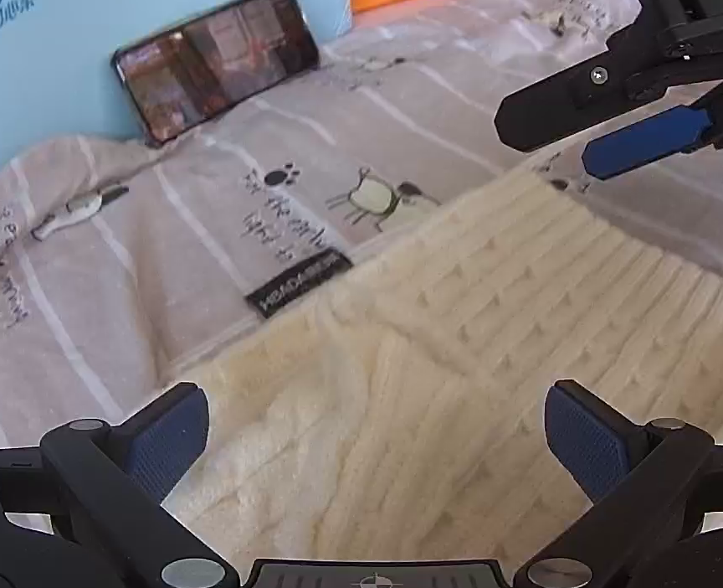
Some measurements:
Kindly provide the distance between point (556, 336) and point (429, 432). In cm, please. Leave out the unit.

5.3

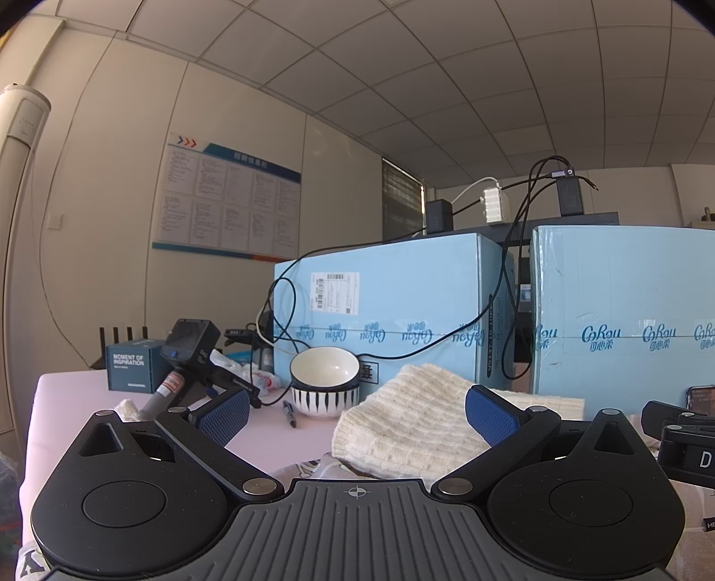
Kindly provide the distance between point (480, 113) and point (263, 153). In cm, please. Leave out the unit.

189.4

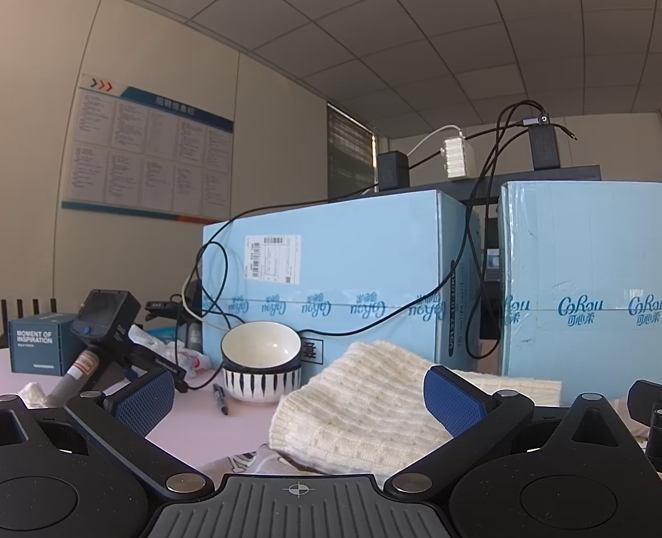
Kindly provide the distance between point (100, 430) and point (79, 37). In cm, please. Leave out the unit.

241.2

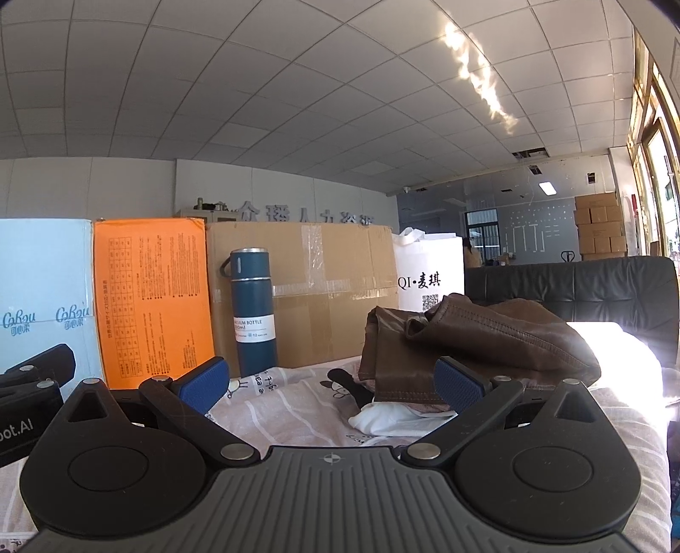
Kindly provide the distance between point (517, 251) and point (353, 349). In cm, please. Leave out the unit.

553.4

